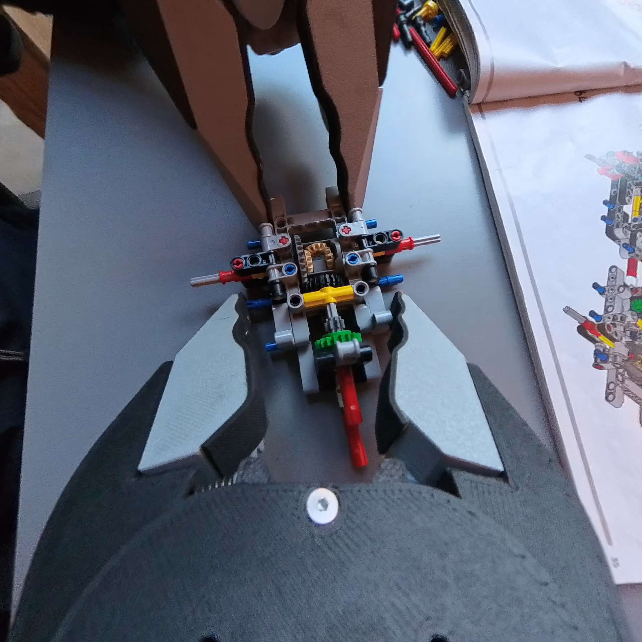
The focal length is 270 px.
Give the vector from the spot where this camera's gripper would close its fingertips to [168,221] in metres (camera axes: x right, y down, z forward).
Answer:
(-0.097, -0.050, 0.020)

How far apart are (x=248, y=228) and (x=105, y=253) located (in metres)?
0.092

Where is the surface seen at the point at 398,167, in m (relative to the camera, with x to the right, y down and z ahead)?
(0.049, -0.099, 0.173)

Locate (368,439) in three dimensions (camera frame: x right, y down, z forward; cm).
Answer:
(2.4, 6.0, 13.7)

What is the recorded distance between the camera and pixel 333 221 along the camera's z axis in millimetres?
147

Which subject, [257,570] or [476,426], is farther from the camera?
[476,426]

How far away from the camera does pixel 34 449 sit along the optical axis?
144mm

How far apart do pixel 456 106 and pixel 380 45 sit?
0.353 feet

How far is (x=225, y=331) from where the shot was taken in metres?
0.102

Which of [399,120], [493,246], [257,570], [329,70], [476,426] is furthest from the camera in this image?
[399,120]

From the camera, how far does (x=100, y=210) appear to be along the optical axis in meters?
0.177

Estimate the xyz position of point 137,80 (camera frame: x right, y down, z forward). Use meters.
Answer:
(-0.136, -0.179, 0.200)

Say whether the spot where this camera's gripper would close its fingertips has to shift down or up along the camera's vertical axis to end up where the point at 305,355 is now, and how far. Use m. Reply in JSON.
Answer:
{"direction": "down", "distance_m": 0.032}

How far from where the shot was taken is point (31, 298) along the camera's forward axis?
20.1 centimetres

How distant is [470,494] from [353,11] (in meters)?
0.157

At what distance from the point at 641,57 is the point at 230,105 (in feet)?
0.822

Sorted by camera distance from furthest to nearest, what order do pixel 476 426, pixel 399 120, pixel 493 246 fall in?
pixel 399 120
pixel 493 246
pixel 476 426

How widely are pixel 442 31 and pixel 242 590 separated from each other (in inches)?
11.98

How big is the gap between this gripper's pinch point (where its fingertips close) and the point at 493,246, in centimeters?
10.5

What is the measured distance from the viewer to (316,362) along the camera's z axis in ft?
0.384

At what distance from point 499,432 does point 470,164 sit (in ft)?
0.561

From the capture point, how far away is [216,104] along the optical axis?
0.360 ft

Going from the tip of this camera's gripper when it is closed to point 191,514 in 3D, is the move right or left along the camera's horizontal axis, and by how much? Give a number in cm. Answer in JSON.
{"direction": "left", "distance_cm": 2.3}

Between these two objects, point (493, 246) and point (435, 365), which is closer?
point (435, 365)

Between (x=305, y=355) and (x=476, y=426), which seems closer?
(x=476, y=426)

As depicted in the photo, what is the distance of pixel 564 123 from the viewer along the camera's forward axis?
168 millimetres

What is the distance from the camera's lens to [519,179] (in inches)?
6.35
